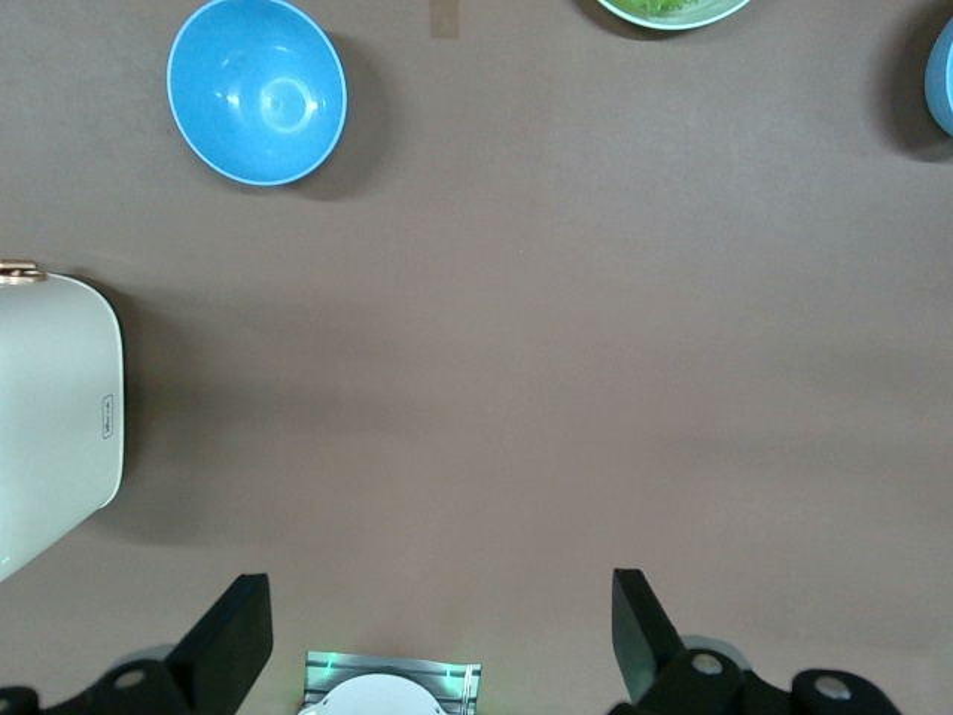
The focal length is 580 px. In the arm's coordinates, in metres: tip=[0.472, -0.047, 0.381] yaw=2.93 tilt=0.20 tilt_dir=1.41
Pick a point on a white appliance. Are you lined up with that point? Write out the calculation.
White appliance: pixel (61, 341)
Going straight down, the gripper lands at: (465, 312)
Gap right in the image ≈ -0.317 m
Gap up in the image ≈ 0.000 m
Image right, in the arm's axes = (cos(yaw), sin(yaw)) = (cos(2.93), sin(2.93)) = (-0.978, 0.210)
Image up, in the arm's axes = (-sin(yaw), cos(yaw)) = (-0.210, -0.978)
Move = gap right × image right + gap up × image up = -0.317 × (-0.978, 0.210) + 0.000 × (-0.210, -0.978) = (0.310, -0.067) m
New position = tip + move = (0.472, -0.047) + (0.310, -0.067) = (0.782, -0.114) m
Length of the move = √(0.310² + (-0.067)²) = 0.317 m
Lined up (within 0.02 m)? 0.317 ≥ 0.02, so no
